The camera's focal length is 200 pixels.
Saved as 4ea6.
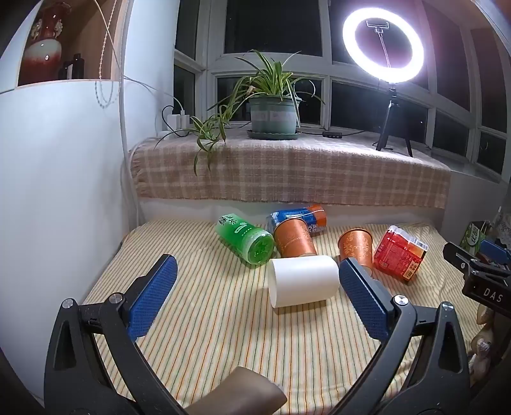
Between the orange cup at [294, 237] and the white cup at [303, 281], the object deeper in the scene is the orange cup.
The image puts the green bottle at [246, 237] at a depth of 34 cm.
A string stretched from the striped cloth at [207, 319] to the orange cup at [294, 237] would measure 20 cm.
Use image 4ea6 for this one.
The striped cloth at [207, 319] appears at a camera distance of 25 cm.
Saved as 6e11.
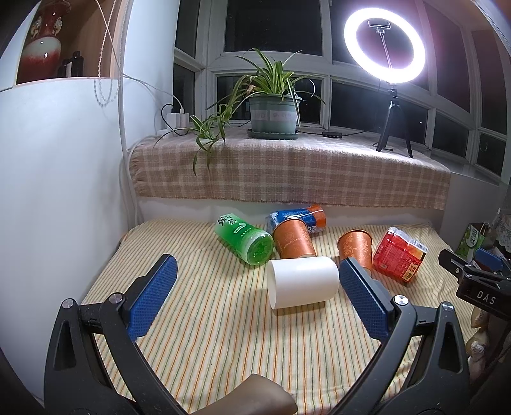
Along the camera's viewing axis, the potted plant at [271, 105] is 46 cm out.
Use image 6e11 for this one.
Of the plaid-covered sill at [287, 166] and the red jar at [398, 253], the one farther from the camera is the plaid-covered sill.
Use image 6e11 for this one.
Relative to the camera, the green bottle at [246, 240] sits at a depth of 34 cm.
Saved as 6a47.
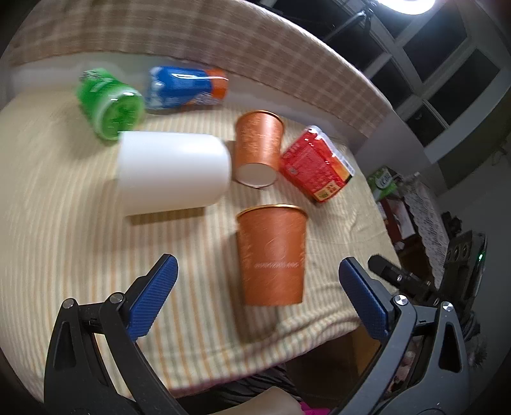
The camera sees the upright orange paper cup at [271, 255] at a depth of 16 cm.
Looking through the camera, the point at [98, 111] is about 14 cm away.
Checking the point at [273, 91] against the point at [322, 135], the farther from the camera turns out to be the point at [273, 91].
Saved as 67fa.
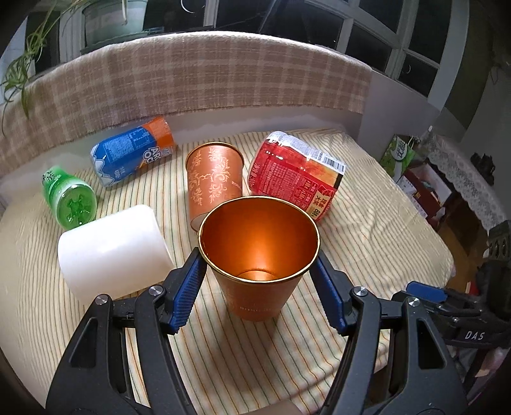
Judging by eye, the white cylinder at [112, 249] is 12 cm from the camera.
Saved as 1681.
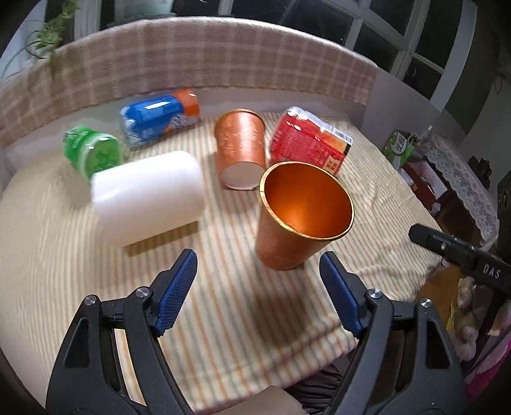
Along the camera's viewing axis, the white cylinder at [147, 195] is 14 cm out.
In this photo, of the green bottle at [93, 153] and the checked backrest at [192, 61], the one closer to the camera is the green bottle.
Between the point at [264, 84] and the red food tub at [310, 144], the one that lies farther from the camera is the point at [264, 84].
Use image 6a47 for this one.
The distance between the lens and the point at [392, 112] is 44 cm.
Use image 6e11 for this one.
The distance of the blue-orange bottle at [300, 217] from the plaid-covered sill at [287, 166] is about 12 cm.
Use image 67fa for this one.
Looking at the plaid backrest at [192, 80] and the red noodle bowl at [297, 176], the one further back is the plaid backrest.
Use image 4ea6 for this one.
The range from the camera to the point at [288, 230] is 36 cm.
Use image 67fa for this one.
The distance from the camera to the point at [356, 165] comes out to 35 cm.
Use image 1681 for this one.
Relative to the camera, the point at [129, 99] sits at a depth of 25 cm.
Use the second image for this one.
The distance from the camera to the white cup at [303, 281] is 24 cm.
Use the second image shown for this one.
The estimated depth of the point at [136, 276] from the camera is 31 cm.
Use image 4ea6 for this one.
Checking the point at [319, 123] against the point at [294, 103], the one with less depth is the point at [294, 103].
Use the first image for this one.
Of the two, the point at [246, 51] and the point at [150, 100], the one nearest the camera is the point at [150, 100].
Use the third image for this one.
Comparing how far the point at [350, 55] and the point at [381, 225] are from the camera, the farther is the point at [350, 55].
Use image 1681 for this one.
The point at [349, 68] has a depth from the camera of 35 cm.
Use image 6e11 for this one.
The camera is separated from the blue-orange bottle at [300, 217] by 41 cm.
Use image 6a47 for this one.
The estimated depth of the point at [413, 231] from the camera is 73 cm.
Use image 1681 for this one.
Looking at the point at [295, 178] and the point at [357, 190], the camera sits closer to the point at [295, 178].
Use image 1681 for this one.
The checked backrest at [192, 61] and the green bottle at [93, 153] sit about 21 cm from each other.
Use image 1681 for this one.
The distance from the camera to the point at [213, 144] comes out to 30 cm.
